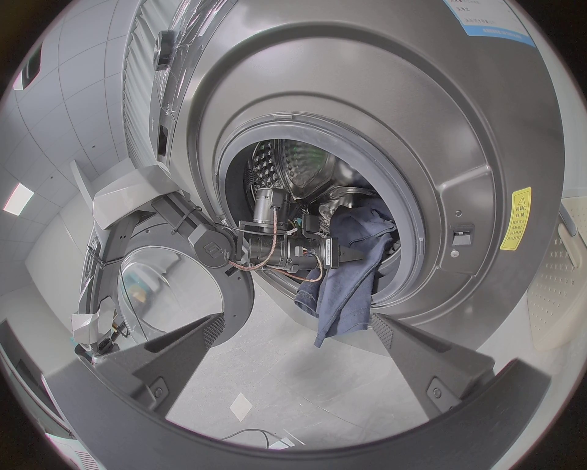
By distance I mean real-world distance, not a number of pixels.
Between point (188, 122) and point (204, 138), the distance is 0.035 m.
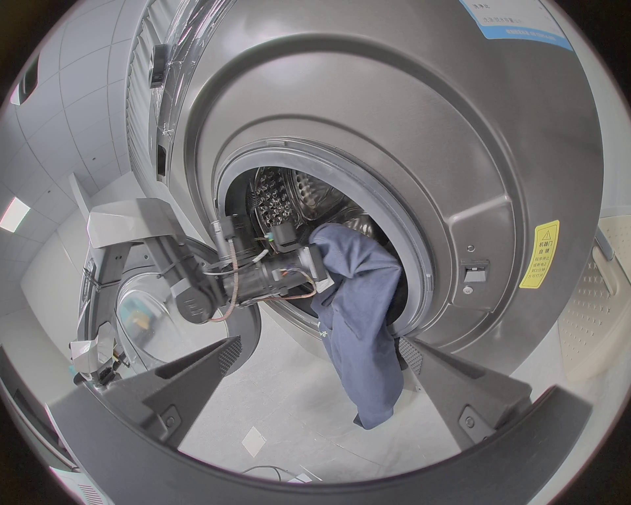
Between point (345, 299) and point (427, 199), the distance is 0.165 m.
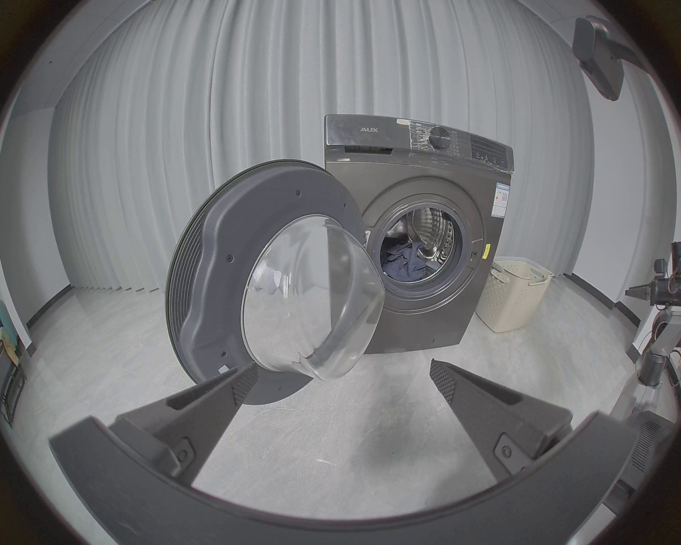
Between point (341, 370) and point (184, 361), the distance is 0.217 m.
